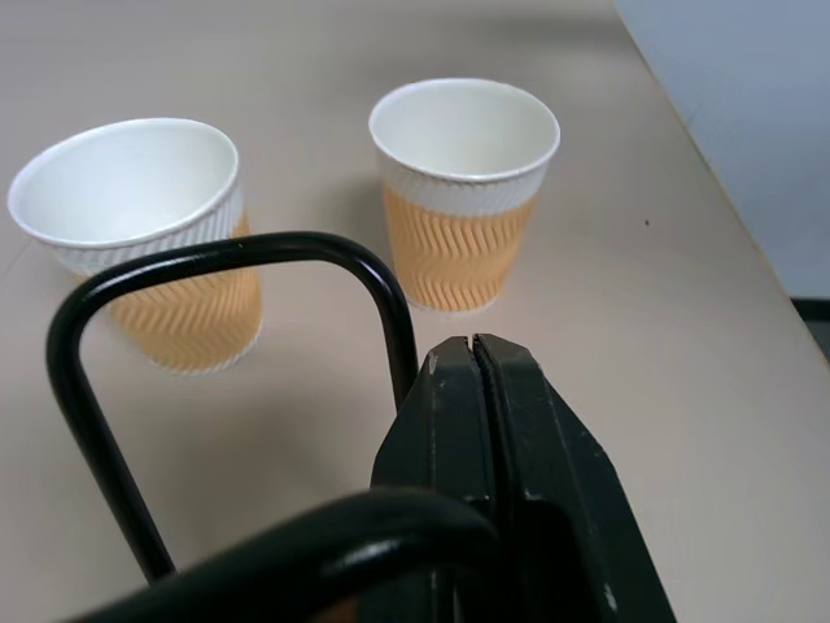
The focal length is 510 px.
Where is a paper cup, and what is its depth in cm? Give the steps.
Pixel: (464, 146)
Edge pixels: (455, 79), (495, 298)
Size in pixels = √((495 − 455)² + (298 − 79)²) = 223 px
Physical size ≈ 9.8 cm
Distance from the camera = focal length × physical size / size in pixels = 510 × 9.8 / 223 = 22.4 cm
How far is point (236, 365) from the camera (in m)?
0.224
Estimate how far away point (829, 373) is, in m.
0.220
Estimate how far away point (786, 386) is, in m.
0.216
